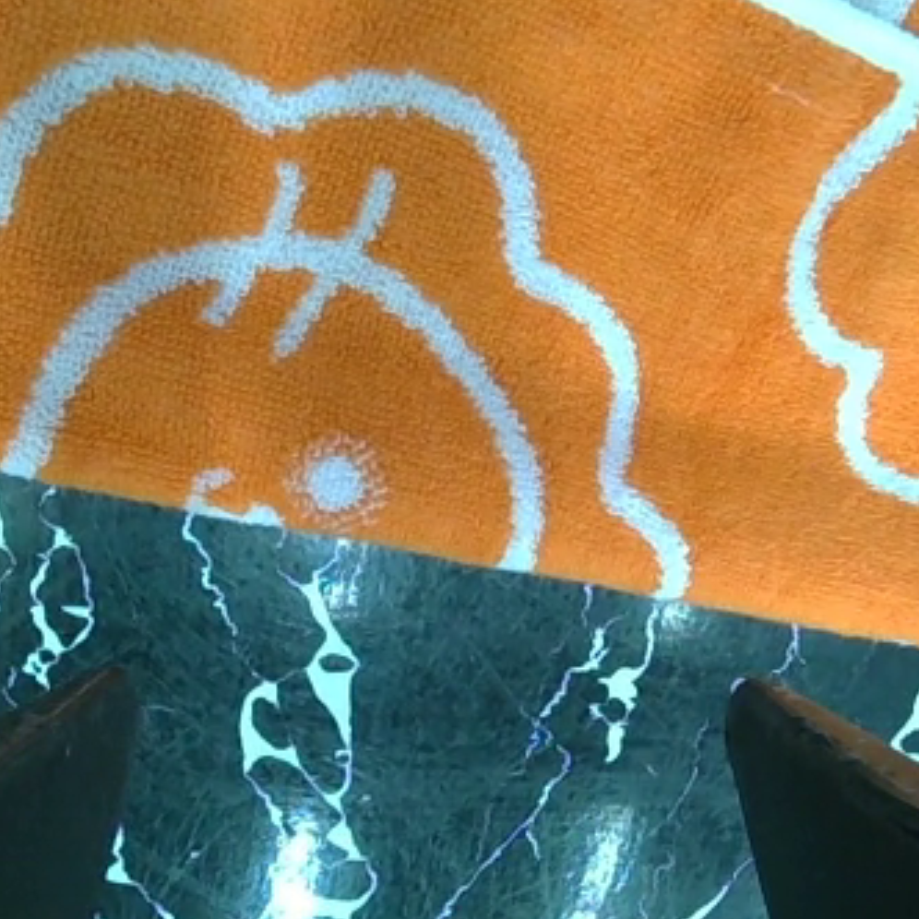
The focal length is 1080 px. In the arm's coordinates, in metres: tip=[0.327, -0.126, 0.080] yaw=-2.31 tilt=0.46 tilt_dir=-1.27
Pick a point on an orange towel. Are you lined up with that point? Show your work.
Orange towel: at (469, 192)
Going straight down, the gripper lands at: (364, 541)
Gap right in the image ~ 0.020 m
Gap up in the image ~ 0.058 m
Image right, in the arm's axes = (cos(yaw), sin(yaw)) = (cos(-2.31), sin(-2.31)) = (-0.674, -0.739)
Image up, in the arm's axes = (-sin(yaw), cos(yaw)) = (0.739, -0.674)
Move = gap right * image right + gap up * image up = 0.020 * (-0.674, -0.739) + 0.058 * (0.739, -0.674) = (0.029, -0.054) m
Target = tip + move = (0.327, -0.126) + (0.029, -0.054) = (0.356, -0.180) m
Length of the move = sqrt(0.029**2 + (-0.054)**2) = 0.061 m
Lined up (within 0.02 m)? 0.061 >= 0.02, so no
